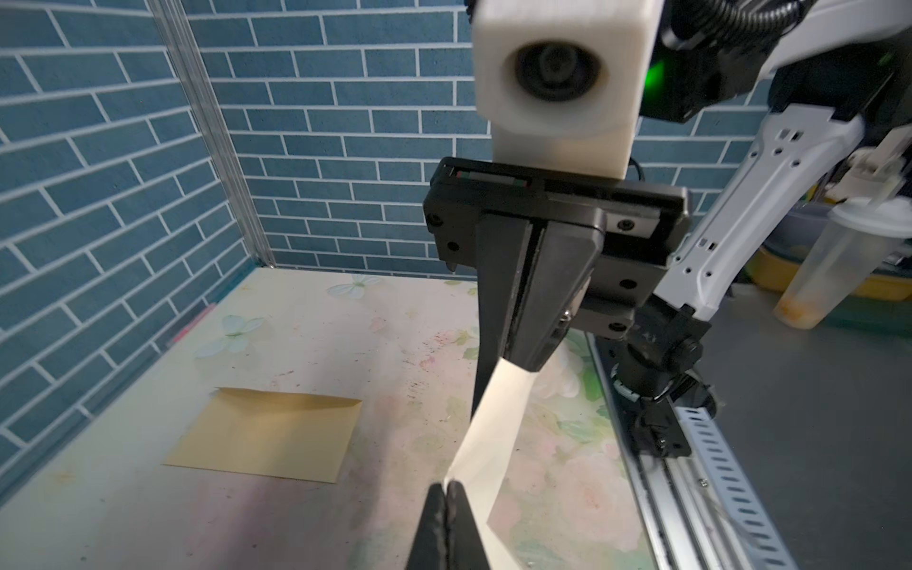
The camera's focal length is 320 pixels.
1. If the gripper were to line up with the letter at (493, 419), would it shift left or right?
Right
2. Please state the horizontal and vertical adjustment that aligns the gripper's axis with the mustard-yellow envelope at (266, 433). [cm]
Left: 23.3 cm and down: 23.9 cm
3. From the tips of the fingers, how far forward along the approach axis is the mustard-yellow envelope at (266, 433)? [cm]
25.6 cm
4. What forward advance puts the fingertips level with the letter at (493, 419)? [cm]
2.0 cm
